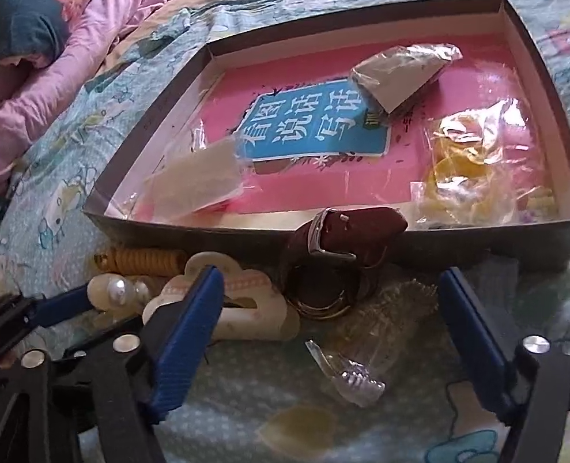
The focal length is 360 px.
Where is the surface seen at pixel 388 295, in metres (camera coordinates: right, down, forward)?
(0.043, 0.028, 0.143)

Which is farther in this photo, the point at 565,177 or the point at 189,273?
the point at 189,273

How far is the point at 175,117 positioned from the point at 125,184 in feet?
0.28

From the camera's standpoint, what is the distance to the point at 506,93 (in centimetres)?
18.8

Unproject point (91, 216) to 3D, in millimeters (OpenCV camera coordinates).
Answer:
(-141, -6, 229)

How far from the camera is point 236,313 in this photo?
0.519ft

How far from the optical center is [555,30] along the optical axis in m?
0.19

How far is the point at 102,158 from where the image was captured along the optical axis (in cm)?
37.4

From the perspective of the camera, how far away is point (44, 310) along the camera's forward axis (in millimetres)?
188

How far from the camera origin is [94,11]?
0.61 m

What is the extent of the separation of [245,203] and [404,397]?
0.485ft

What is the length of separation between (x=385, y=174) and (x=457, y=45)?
0.15 metres

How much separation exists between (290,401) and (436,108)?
19.3 cm

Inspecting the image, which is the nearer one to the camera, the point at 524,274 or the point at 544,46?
the point at 524,274

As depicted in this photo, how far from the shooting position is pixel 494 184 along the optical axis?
0.14 meters

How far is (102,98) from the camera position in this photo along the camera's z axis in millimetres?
488

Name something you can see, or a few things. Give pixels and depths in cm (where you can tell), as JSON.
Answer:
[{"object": "brown strap", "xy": [352, 235], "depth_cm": 10.7}, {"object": "clear bag", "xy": [368, 332]}, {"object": "shallow dark box", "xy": [525, 245], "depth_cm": 11.4}]

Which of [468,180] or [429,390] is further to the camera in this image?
[468,180]
